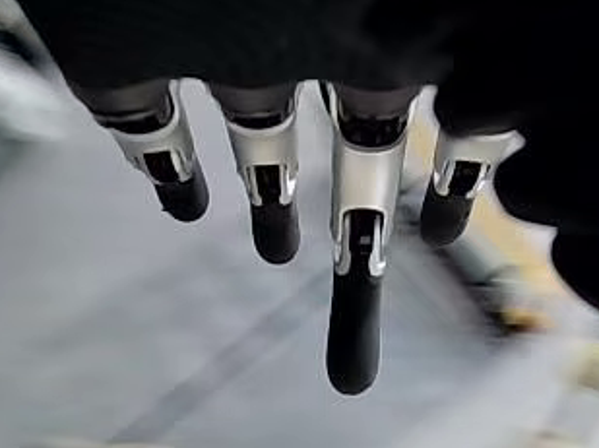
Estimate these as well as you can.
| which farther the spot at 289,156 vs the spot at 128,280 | the spot at 128,280 |
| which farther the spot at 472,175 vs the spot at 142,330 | the spot at 142,330 |
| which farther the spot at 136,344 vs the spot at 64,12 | the spot at 136,344 |
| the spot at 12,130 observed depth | 769 mm |
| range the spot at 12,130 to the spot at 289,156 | 706 mm |
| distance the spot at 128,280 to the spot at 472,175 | 619 mm |
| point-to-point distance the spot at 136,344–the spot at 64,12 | 651 mm |
